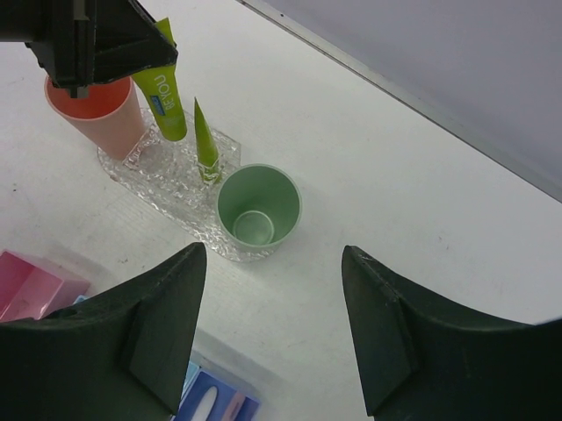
**Given the gripper's current pointing direction, how far ahead of the fingertips is the orange cup @ (x=108, y=117)?**
22 cm

**Quick one: is the green cup @ (x=258, y=201) leftward of the tool tip?**
Yes

**Is the white toothbrush @ (x=212, y=395) inside 40 cm of the manipulator's finger tips?**
Yes

**Where does the orange cup @ (x=108, y=117) sit, left or right, with respect to the gripper?**
Left

